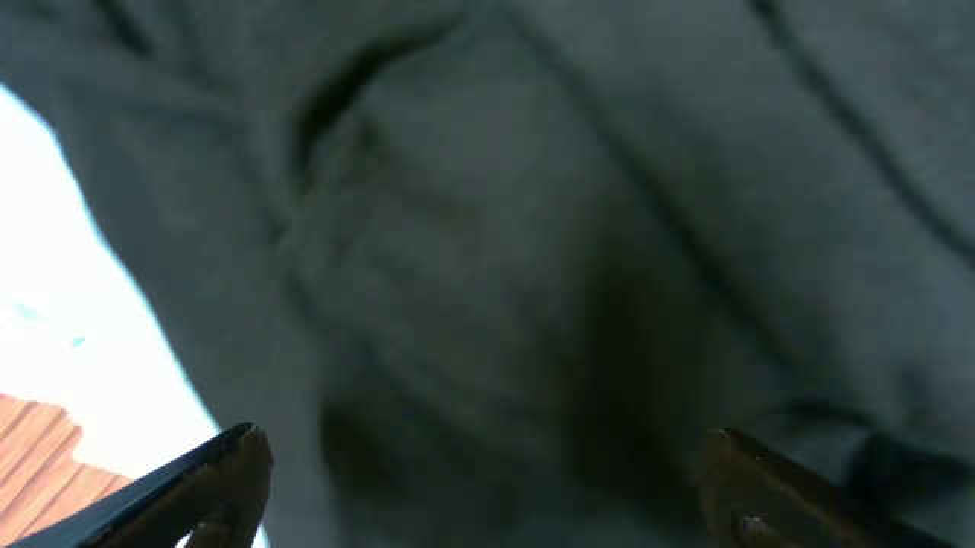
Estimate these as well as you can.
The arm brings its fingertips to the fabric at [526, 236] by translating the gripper 0.012 m right, 0.023 m up and 0.058 m forward.
